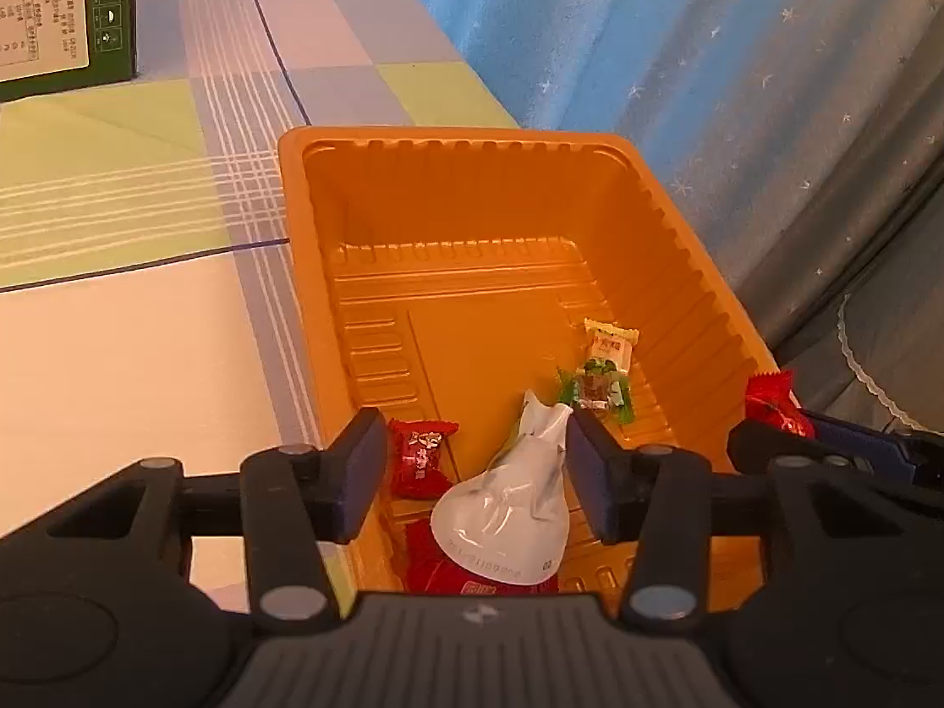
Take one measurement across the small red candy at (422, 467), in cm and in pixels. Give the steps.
Real span ≈ 3.7 cm
Opposite edges: (422, 501), (424, 421)
Apparent span = √((424 - 422)² + (501 - 421)²) = 80 px
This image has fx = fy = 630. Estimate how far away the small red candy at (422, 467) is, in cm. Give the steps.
Depth = focal length · real span / apparent span = 630 · 3.7 / 80 = 29.1 cm
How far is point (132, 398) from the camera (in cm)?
25.9
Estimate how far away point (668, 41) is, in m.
0.873
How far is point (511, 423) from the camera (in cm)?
31.0
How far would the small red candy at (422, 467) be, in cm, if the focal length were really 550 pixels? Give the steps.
Depth = focal length · real span / apparent span = 550 · 3.7 / 80 = 25.4 cm
